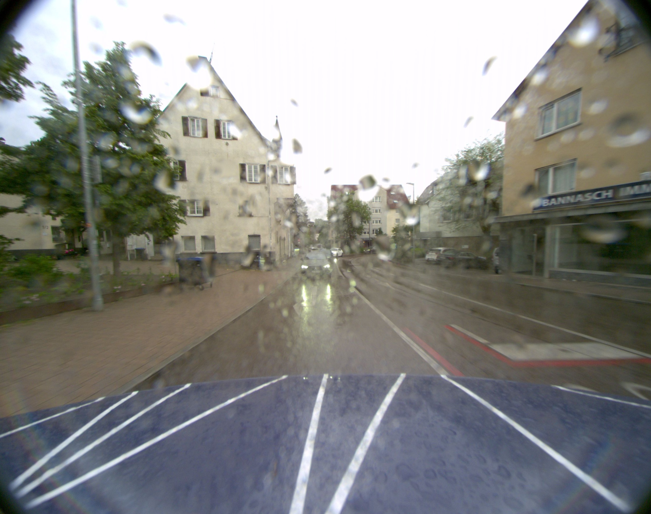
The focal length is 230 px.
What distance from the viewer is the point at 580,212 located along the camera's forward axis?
890cm

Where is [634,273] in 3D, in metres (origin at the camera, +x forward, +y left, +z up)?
(11.09, -14.94, -0.68)

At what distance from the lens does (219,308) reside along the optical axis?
6920 mm

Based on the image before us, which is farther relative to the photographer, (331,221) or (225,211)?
(331,221)

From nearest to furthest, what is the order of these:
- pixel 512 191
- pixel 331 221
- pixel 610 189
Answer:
pixel 610 189 < pixel 512 191 < pixel 331 221

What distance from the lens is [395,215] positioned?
6048cm

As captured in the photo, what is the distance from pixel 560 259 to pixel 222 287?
15613 millimetres

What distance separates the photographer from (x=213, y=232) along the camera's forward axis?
58.2ft

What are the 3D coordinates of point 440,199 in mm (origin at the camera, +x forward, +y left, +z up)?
(20455, -10190, 5332)

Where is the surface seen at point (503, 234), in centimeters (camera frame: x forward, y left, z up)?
(1222, -947, 136)

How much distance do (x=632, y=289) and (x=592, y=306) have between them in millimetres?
3651

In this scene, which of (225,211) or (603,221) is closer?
(603,221)

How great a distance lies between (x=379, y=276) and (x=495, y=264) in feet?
24.9

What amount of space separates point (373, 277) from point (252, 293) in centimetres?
733

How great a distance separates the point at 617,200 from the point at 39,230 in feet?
99.9

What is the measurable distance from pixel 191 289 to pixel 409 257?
20.5 m

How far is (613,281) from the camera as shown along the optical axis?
28.0 ft

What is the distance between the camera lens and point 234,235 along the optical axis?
18.1m

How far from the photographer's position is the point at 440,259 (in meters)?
18.4

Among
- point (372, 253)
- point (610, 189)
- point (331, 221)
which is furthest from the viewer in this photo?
point (331, 221)

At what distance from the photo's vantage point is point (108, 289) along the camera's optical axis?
7.53 meters

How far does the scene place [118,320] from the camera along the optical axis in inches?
221
